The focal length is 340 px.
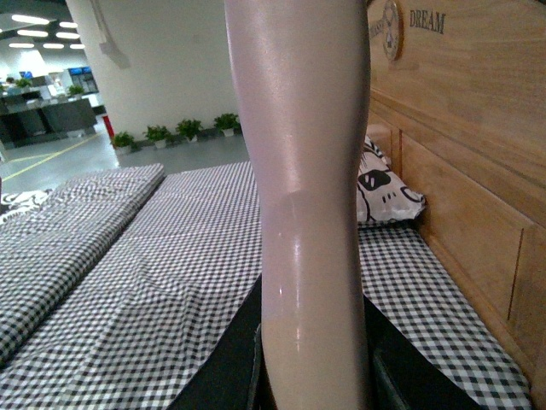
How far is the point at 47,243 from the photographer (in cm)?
111.3

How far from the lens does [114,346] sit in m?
0.74

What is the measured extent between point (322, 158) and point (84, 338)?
885mm

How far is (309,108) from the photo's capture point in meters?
0.08

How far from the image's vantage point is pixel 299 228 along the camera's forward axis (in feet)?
0.25

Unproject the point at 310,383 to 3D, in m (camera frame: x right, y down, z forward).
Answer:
(0.007, 0.034, 0.067)

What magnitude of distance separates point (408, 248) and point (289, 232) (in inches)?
34.45

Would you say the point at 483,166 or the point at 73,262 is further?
the point at 73,262

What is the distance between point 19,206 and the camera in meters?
1.62

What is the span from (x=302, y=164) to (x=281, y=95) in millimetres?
18

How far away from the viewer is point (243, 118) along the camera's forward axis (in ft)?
0.30

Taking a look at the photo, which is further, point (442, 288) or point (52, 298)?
point (52, 298)

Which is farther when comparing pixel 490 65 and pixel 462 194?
pixel 462 194

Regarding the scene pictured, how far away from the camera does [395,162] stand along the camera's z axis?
1.04 m

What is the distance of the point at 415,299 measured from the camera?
27.95 inches

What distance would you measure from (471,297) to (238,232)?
669 millimetres

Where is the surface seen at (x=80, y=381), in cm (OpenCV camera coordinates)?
(-38.2, 34.2, 66.9)

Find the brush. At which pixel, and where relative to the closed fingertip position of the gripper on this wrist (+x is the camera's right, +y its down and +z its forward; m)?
[303, 170], offset (-0.001, -0.031, -0.021)
